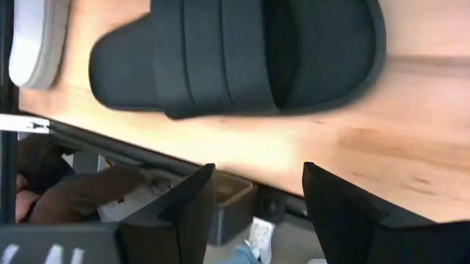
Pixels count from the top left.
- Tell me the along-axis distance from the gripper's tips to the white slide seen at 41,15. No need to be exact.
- About 0.21 meters, forward only.
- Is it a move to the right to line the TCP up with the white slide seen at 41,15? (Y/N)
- N.
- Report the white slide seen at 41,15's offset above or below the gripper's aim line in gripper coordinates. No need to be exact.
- Move the gripper 0.09 meters up.
